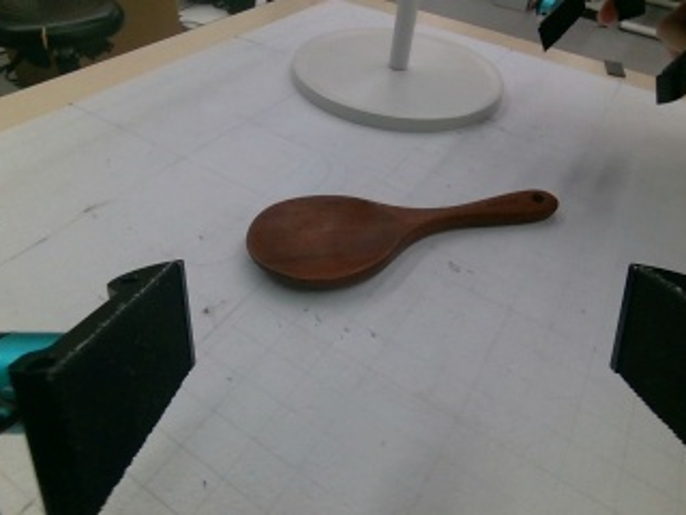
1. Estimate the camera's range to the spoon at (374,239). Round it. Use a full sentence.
As far as I can tell, the spoon at (374,239) is 11 in from the camera.
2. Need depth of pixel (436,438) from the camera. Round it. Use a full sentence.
Pixel (436,438) has a depth from the camera of 8 in.
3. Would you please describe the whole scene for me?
A brown wooden spoon or paddle with a hole in its handle lies on a white, faintly lined work surface, with black gripper fingers at both sides of the view. Behind it stands a round white base with a white pole, and more black gripper-like parts show at the top right. A dark chair is partly visible in the background at the top left.
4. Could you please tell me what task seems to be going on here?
The gripper seems to be getting ready to pick up the wooden spoon from the table.
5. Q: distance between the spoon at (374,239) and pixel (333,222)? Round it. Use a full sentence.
The real-world distance between the spoon at (374,239) and pixel (333,222) is approximately 1 in.
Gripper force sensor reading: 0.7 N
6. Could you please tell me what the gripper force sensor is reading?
The gripper force sensor is reading 0.7 N.
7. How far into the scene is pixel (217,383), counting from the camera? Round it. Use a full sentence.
Looking through the camera, pixel (217,383) is about 9 in away.
